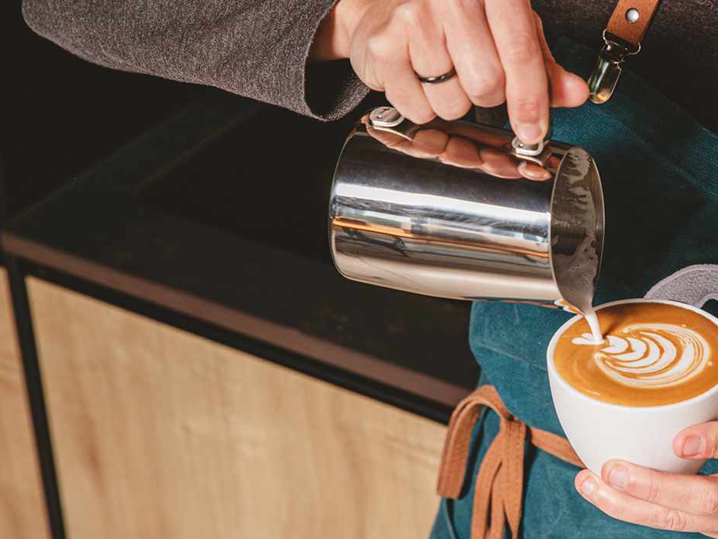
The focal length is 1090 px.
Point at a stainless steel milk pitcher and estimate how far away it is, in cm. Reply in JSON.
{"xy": [465, 213], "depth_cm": 52.0}
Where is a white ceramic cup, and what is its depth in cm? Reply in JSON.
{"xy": [636, 422], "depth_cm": 51.2}
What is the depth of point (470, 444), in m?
0.776
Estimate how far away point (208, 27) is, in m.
0.634
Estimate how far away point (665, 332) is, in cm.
57.4
